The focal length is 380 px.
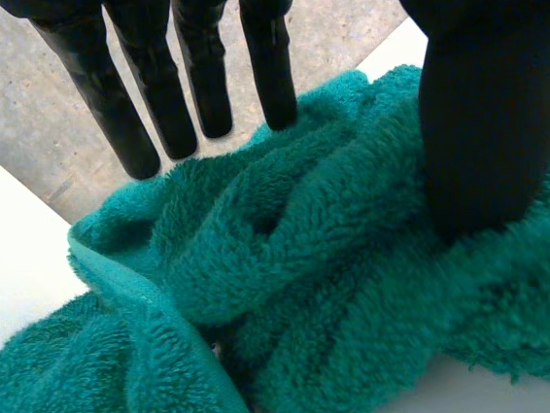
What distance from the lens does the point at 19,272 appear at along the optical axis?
0.26m

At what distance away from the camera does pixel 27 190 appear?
0.40 metres

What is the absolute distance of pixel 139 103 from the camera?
432 mm

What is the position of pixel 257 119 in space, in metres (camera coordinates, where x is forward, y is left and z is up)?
(0.475, 0.023, 0.109)

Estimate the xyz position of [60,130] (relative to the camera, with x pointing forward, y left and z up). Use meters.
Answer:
(0.413, 0.236, 0.084)

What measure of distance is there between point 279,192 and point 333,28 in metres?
0.45

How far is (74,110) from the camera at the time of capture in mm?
413

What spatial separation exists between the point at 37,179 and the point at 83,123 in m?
0.08

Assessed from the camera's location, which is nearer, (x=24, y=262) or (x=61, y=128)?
(x=24, y=262)

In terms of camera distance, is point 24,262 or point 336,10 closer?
point 24,262

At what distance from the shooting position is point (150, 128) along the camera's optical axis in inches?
17.50

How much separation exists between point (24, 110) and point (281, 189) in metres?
0.41

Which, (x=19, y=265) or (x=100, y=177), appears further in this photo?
(x=100, y=177)

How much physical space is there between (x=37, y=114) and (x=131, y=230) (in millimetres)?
330

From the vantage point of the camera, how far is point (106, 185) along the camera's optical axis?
43.5cm

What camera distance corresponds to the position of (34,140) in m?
0.41

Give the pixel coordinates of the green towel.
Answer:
(320, 296)

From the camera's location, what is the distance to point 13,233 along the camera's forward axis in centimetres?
30.1
